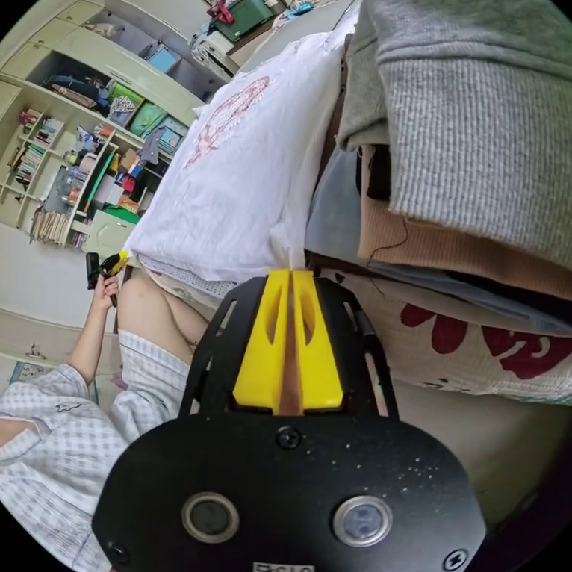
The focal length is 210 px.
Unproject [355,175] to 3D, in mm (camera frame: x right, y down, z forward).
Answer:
(48, -77, 131)

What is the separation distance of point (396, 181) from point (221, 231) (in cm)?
23.2

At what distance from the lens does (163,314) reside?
1.441 feet

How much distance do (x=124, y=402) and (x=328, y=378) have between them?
17.55 inches

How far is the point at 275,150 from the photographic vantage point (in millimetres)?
232

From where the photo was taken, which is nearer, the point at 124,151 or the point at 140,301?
the point at 140,301

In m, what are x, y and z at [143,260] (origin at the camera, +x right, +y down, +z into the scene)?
(-0.369, -0.064, 0.473)

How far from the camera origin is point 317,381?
0.212 feet

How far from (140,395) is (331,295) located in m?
0.442

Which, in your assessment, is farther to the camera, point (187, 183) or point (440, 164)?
point (187, 183)

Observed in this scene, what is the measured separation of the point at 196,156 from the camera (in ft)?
1.316

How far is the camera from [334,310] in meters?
0.089

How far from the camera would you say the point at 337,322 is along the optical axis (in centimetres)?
8.4

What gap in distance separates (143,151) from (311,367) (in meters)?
1.957

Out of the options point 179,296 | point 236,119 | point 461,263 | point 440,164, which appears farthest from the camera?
point 179,296

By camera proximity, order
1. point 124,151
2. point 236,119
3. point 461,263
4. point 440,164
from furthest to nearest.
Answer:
1. point 124,151
2. point 236,119
3. point 461,263
4. point 440,164

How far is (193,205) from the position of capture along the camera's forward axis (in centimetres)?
32.6

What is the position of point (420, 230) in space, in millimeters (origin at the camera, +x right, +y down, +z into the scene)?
(61, -25, 83)

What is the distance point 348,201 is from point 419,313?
0.101 meters

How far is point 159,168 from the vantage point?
1621 mm

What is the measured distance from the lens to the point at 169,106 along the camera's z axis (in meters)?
1.498

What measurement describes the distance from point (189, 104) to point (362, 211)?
2.703 metres

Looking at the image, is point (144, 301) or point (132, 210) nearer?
point (144, 301)
